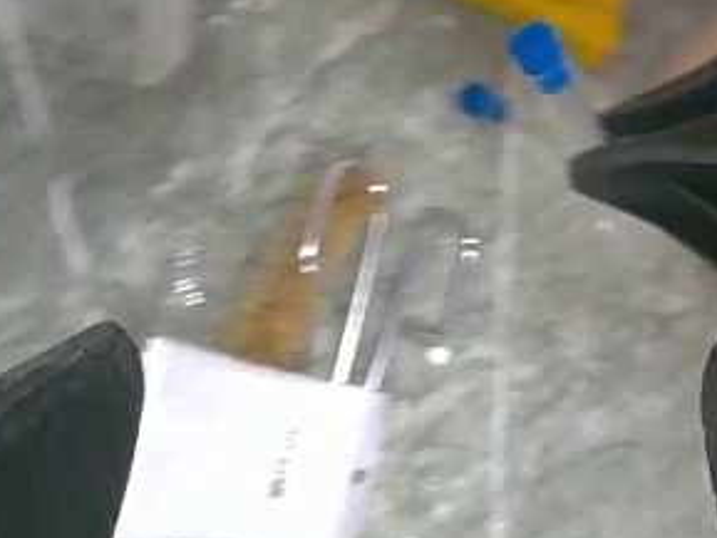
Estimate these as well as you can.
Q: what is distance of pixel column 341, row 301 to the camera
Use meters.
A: 0.386 meters
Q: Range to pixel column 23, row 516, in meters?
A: 0.113 meters
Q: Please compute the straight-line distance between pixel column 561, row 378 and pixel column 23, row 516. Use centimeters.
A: 33.6 centimeters
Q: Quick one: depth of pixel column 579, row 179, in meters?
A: 0.293 meters
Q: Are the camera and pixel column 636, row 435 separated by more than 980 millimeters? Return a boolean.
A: false
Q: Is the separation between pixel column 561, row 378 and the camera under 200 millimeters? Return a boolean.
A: false
